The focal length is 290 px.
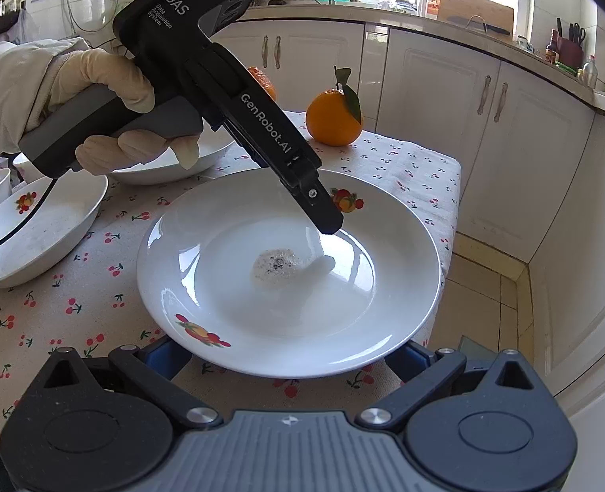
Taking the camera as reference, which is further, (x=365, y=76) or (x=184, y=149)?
(x=365, y=76)

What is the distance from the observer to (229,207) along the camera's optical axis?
0.204m

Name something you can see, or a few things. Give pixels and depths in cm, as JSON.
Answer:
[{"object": "plate", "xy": [283, 306], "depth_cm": 15.7}]

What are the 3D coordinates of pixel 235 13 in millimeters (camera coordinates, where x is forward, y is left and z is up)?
(170, 48, 179)

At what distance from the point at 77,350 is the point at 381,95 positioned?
1.068 metres

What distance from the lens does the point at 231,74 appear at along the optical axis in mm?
117

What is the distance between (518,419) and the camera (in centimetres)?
4.5

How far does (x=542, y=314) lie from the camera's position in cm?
67.6

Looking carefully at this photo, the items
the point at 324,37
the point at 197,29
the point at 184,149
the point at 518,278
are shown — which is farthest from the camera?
the point at 518,278

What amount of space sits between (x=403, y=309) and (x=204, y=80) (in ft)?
0.474

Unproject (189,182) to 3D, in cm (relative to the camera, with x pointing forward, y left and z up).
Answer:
(29.0, 11.8, 6.8)

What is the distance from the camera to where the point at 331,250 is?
191 millimetres

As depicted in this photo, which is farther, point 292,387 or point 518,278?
point 518,278

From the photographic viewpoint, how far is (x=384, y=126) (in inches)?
38.59

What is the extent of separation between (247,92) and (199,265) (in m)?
0.102

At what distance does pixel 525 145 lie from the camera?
0.732 meters

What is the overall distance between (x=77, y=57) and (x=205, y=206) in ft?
0.456

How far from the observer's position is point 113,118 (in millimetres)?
137
